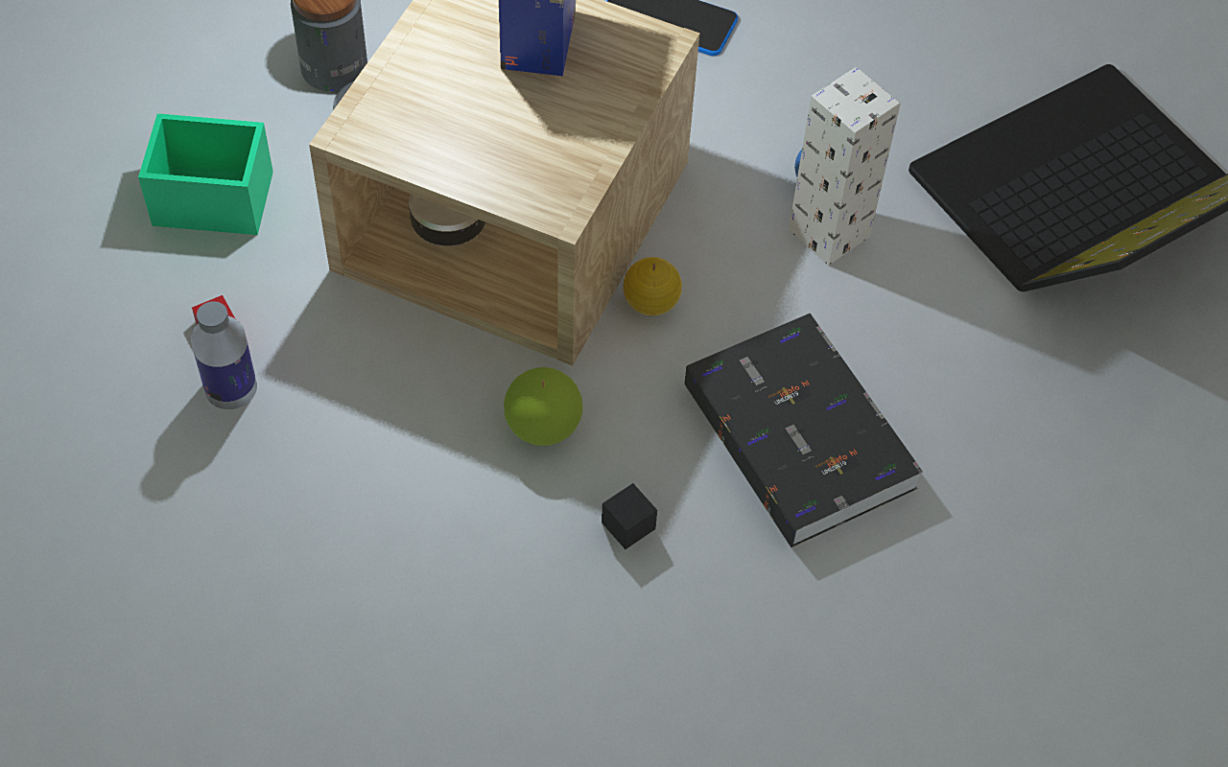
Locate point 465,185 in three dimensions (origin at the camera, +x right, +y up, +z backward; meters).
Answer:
(-0.147, 0.197, -1.867)

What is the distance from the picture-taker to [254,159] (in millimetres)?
2042

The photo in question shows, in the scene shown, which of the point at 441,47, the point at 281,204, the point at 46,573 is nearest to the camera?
the point at 46,573

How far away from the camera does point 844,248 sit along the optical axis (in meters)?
2.086

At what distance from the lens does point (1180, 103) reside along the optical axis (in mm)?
2238

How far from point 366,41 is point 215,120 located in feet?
0.864

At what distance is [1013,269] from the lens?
6.816 ft

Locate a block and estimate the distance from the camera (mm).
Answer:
(628, 516), 1860 mm

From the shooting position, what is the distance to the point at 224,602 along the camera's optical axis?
1838mm

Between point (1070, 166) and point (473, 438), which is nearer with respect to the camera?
point (473, 438)

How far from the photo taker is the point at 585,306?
196.2 cm

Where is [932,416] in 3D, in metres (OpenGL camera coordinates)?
(0.336, -0.035, -1.982)

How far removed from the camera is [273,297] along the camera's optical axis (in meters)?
2.043

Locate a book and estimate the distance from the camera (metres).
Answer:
[802,429], 1.927 metres

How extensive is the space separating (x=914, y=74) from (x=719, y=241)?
35.4 cm

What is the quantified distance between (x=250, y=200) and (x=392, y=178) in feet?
0.788

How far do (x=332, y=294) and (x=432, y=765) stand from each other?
55.8 centimetres

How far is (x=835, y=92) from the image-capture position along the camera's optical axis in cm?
193.2
